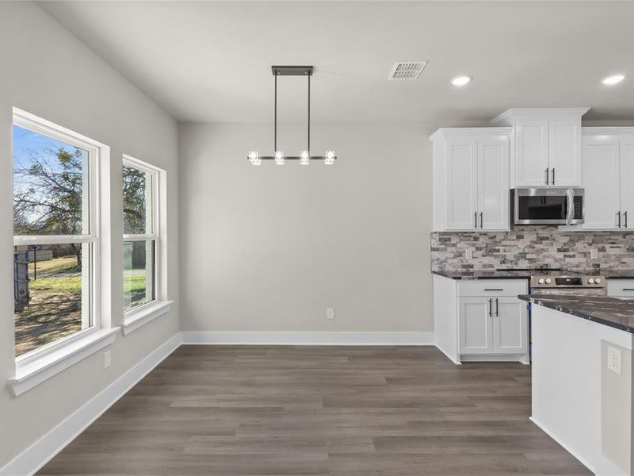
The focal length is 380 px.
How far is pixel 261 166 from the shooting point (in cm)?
467

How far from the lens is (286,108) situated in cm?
407

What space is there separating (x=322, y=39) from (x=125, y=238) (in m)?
2.43

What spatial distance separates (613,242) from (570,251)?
1.75 feet

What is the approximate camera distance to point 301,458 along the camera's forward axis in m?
2.31

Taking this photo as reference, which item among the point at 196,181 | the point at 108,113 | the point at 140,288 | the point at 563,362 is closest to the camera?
the point at 563,362

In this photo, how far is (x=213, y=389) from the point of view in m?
3.31

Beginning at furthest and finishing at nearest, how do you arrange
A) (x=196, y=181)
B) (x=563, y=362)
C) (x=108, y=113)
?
1. (x=196, y=181)
2. (x=108, y=113)
3. (x=563, y=362)

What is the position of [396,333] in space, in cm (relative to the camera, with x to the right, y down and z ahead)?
(97, 117, 472)

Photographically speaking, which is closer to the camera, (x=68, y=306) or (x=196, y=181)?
(x=68, y=306)

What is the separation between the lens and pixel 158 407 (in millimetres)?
2950

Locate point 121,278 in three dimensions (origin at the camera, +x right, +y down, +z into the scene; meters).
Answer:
(-1.66, 0.35, 3.22)

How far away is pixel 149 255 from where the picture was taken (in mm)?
4125

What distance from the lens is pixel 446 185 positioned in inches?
170

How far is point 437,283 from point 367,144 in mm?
1869

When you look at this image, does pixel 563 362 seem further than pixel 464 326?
No

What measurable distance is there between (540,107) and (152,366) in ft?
15.9

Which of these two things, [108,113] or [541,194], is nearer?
[108,113]

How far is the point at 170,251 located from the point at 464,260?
3.50 m

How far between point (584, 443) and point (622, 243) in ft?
11.1

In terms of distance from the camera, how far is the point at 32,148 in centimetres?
234

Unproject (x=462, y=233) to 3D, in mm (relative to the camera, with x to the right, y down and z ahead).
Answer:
(1751, -52, 4681)

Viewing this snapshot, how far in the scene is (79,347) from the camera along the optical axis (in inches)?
100.0
